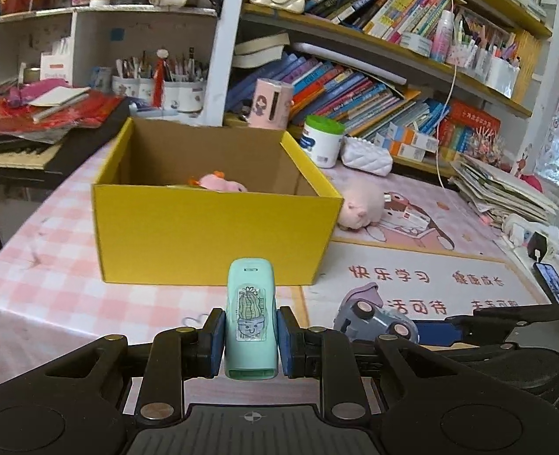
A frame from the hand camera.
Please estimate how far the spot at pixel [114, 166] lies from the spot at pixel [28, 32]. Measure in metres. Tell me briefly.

The distance from the spot at pixel [114, 166] to the spot at pixel [28, 32] is 1.019 metres.

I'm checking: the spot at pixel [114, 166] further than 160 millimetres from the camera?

yes

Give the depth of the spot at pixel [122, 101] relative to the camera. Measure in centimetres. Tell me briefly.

In this image, the depth of the spot at pixel [122, 101] is roughly 67.1 centimetres.

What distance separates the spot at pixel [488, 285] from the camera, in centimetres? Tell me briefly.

The depth of the spot at pixel [488, 285] is 48.0 centimetres.

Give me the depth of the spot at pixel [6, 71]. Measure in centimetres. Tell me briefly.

The spot at pixel [6, 71] sits 72.6 centimetres from the camera.

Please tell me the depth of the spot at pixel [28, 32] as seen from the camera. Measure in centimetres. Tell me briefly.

Along the camera's viewing axis, the spot at pixel [28, 32] is 73.0 centimetres out.

